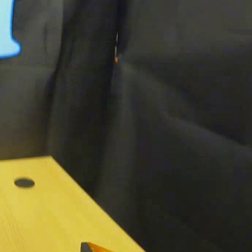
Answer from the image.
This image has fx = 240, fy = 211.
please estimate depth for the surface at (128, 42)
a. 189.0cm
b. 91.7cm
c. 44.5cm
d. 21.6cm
b.
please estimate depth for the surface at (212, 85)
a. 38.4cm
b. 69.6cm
b.
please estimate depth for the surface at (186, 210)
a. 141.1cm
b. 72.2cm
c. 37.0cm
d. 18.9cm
b.
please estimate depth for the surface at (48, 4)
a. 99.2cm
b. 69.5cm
b.
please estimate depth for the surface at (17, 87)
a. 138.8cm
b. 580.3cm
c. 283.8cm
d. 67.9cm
d.
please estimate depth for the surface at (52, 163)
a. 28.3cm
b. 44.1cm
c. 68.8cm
c.
